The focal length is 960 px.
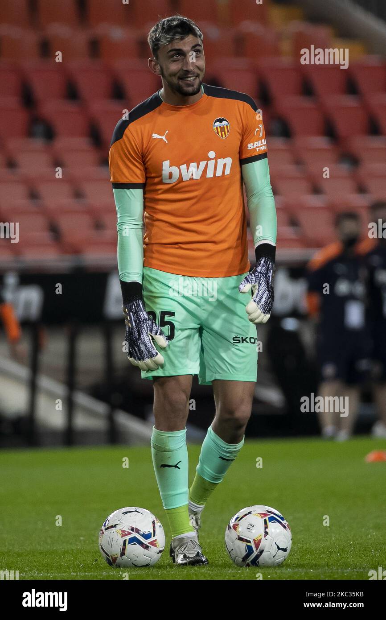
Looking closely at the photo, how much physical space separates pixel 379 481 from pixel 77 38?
905 centimetres

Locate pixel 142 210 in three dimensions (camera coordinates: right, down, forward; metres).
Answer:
(-0.19, -0.38, 3.70)

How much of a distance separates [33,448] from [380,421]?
3320 mm

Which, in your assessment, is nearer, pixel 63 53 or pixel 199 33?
pixel 199 33

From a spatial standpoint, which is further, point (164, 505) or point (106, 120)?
point (106, 120)

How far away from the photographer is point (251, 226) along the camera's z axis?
3.79 meters

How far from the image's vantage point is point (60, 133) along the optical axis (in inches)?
499

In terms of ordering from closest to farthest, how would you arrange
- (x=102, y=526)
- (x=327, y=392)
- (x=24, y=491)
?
(x=102, y=526) → (x=24, y=491) → (x=327, y=392)

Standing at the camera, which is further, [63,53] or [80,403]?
[63,53]

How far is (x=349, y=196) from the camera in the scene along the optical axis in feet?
40.6

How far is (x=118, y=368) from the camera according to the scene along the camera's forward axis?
361 inches

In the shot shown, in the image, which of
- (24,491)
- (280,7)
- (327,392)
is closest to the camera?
(24,491)

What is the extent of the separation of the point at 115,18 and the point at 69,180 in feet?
10.7

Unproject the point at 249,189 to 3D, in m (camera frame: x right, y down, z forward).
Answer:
(0.22, -0.47, 3.80)

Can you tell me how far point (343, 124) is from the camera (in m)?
13.4

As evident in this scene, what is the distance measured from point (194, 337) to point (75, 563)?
959 millimetres

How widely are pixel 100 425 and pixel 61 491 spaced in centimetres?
287

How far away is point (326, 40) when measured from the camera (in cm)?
1388

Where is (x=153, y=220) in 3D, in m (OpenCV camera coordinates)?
(-0.16, -0.35, 3.76)

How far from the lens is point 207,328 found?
12.2ft

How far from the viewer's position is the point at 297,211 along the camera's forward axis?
11883 millimetres

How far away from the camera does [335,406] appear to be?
29.3 feet

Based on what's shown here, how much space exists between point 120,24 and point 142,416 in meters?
7.02
